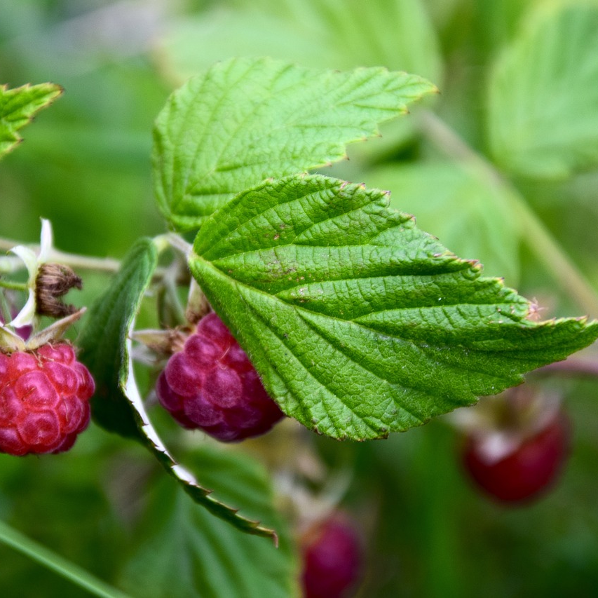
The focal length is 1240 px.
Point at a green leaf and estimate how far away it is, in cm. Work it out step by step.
Pixel: (364, 308)
Edge pixels: (195, 247), (562, 358)
Size in the image = sqrt((562 - 195)^2 + (358 - 247)^2) = 383 px
Physical size ≈ 4.4 cm
Depth = focal length * physical size / size in the image = 1240 * 4.4 / 383 = 14.2 cm
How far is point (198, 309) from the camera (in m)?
0.157
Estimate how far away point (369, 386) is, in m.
0.142
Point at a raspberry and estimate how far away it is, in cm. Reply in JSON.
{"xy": [28, 400], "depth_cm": 14.3}
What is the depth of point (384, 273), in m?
0.142
